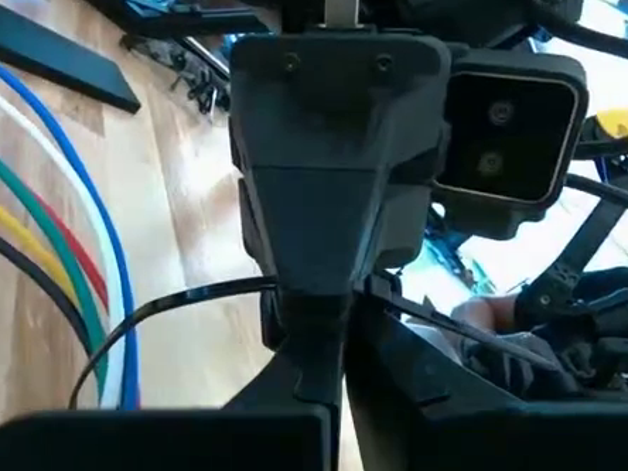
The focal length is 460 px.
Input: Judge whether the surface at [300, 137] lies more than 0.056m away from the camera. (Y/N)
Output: Y.
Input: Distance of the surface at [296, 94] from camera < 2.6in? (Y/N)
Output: N.
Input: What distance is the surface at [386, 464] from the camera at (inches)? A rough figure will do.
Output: The surface at [386, 464] sits about 3in away.
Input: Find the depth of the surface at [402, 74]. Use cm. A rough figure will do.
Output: Close to 12cm.
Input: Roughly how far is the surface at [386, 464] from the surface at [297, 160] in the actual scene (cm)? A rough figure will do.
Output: Best guess: 7cm.
